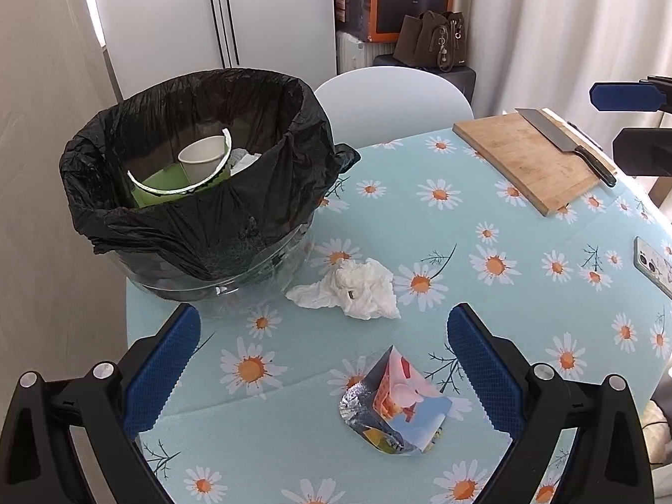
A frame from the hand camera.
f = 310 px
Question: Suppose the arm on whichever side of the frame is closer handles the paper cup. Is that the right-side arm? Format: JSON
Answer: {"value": "no"}

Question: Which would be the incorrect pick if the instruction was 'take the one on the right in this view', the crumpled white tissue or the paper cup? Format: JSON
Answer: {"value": "the paper cup"}

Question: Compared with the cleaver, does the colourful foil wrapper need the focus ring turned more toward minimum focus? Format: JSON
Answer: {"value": "yes"}

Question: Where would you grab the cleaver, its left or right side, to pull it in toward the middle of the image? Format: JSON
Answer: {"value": "left"}

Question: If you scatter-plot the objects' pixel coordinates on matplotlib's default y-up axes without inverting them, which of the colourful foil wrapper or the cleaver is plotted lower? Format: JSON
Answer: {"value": "the cleaver"}

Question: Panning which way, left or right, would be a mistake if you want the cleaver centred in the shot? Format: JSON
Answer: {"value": "left"}

